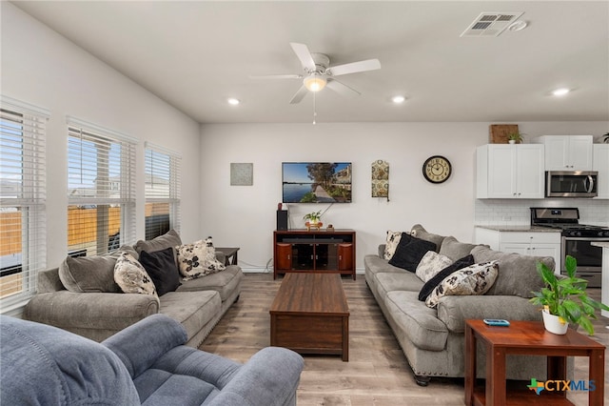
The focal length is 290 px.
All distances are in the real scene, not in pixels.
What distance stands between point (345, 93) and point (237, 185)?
2.95 meters

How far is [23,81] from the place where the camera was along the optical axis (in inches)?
80.6

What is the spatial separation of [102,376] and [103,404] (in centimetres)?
5

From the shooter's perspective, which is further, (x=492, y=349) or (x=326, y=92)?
(x=326, y=92)

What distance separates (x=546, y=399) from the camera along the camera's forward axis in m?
1.77

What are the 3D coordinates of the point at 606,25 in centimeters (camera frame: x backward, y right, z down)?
(-220, 230, -135)

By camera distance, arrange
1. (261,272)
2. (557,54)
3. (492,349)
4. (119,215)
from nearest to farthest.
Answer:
(492,349), (557,54), (119,215), (261,272)

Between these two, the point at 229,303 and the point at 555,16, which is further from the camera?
the point at 229,303

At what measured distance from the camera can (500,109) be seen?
14.0 ft

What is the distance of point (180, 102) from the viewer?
402cm

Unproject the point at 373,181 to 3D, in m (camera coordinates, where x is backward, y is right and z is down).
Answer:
(-5.13, 1.23, -0.38)

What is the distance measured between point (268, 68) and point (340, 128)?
2.47 m

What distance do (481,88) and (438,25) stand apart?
168 centimetres

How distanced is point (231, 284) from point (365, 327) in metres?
1.52

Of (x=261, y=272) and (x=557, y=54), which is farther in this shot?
(x=261, y=272)

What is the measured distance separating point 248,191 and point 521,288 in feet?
13.7

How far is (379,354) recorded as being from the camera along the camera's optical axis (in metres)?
2.50

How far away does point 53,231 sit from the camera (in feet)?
7.59

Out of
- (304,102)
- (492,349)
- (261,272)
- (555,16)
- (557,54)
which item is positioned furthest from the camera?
(261,272)

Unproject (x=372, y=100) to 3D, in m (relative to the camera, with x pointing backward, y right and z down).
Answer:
(-3.94, 0.93, -1.40)

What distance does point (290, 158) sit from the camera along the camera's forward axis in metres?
5.20

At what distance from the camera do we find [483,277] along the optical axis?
2.14 meters

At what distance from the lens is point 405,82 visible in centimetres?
330
